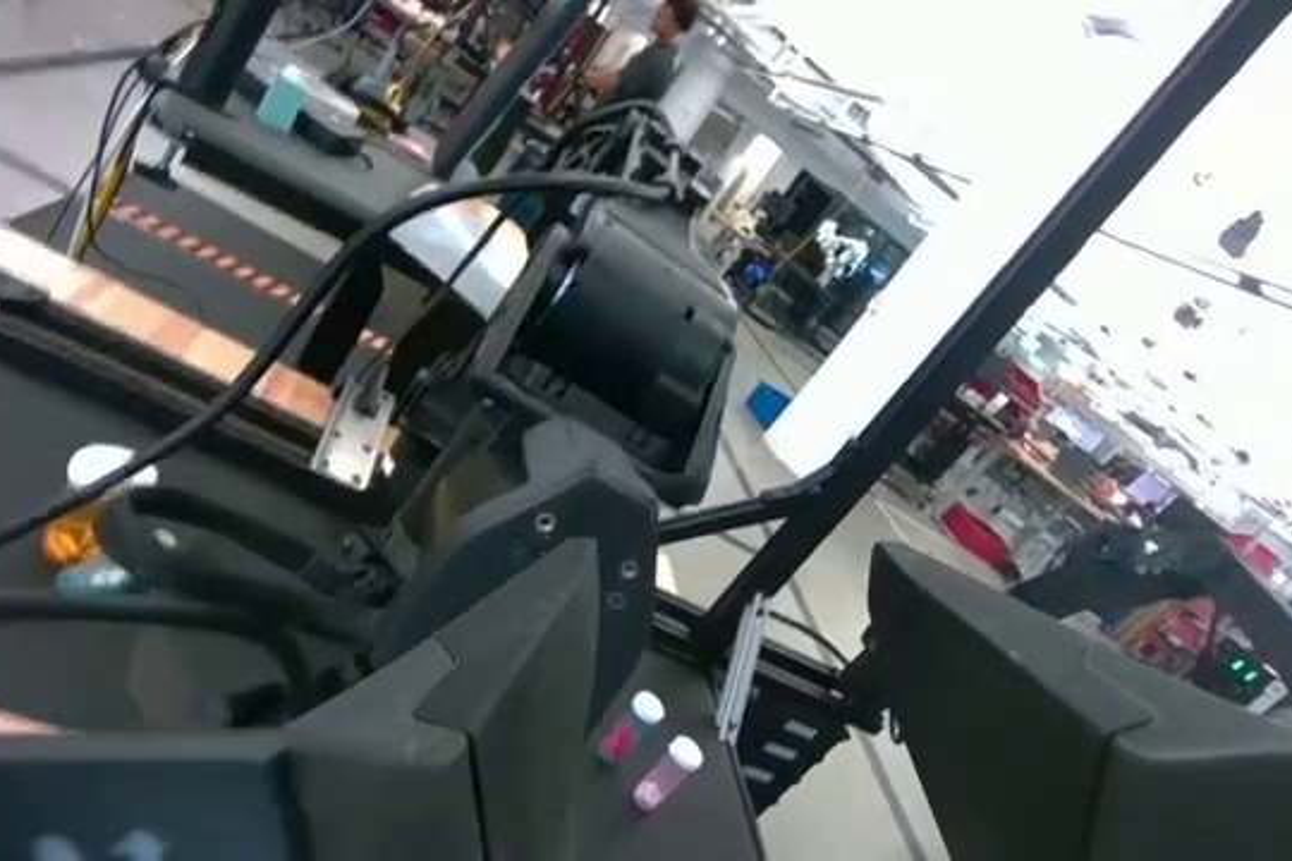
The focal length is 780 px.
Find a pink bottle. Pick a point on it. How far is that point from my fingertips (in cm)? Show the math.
Where the fingertips would meet: at (739, 573), depth ≈ 11.0 cm
Pink bottle: at (678, 764), depth ≈ 60.2 cm
Forward = object depth − fingertip depth = 60.2 − 11.0 = 49.2 cm
Right of the fingertips ≈ -0.2 cm
Down from the fingertips ≈ 23.5 cm
Straight-line distance = √(forward² + right² + down²) = √(49.2² + (-0.2)² + 23.5²) = 54.5 cm
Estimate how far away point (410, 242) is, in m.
0.904
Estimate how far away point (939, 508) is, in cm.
549.4
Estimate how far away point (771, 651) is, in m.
0.873
